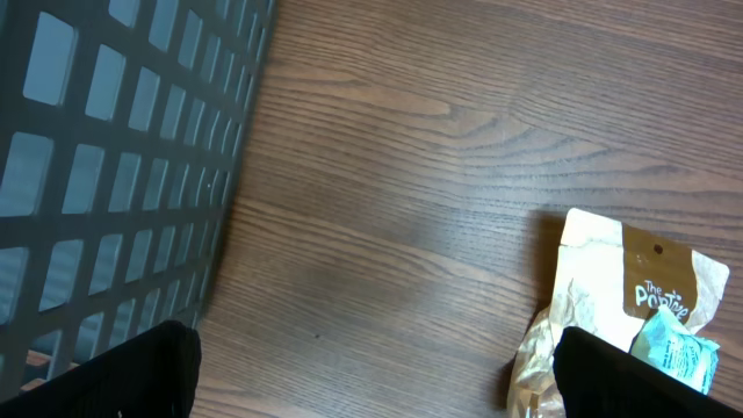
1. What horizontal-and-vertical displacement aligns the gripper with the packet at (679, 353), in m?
Right by 0.195 m; down by 0.113 m.
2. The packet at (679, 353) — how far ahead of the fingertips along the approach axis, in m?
About 0.102 m.
